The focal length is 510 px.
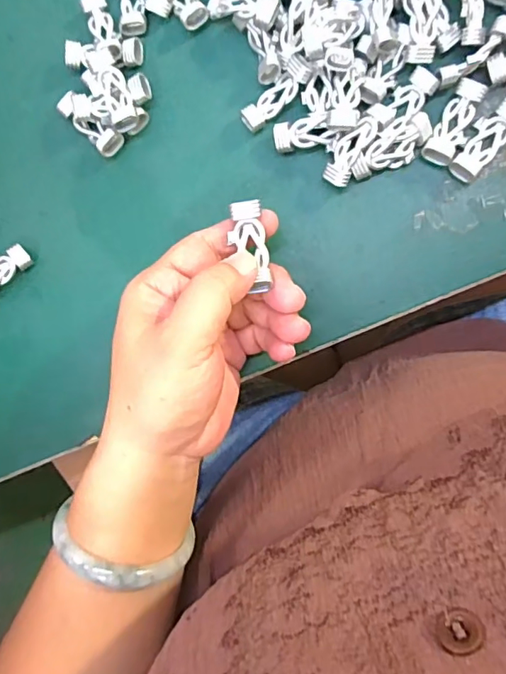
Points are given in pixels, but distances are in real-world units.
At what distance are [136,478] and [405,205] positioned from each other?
0.192m

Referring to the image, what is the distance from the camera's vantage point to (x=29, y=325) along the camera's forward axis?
0.299m

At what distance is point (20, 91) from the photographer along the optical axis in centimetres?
29.6

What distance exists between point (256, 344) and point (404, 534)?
0.375 ft

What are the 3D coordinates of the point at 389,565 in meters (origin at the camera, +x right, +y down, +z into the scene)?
(0.045, 0.074, 0.173)

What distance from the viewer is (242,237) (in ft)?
0.791

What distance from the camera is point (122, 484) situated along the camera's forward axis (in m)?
0.225

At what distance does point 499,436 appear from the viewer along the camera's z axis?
0.672 feet

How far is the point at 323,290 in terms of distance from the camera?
0.276 m

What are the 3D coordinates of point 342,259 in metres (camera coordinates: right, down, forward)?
(0.049, -0.043, 0.274)

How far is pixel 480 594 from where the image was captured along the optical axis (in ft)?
0.513

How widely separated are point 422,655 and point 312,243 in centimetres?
19.0

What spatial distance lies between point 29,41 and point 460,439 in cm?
32.5

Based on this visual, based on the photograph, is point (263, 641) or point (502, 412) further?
point (502, 412)

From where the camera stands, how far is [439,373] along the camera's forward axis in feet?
0.954

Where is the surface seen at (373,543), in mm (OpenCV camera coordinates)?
(42, 71, 182)

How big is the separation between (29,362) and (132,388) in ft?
0.390

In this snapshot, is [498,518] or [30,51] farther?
[30,51]

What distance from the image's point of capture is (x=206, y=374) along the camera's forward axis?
213 millimetres

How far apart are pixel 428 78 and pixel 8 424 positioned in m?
0.303

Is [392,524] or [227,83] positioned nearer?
[392,524]

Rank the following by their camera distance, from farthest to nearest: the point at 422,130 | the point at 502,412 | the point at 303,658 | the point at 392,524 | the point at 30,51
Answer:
the point at 30,51 > the point at 422,130 > the point at 502,412 > the point at 392,524 > the point at 303,658

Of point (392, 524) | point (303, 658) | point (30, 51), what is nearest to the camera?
point (303, 658)
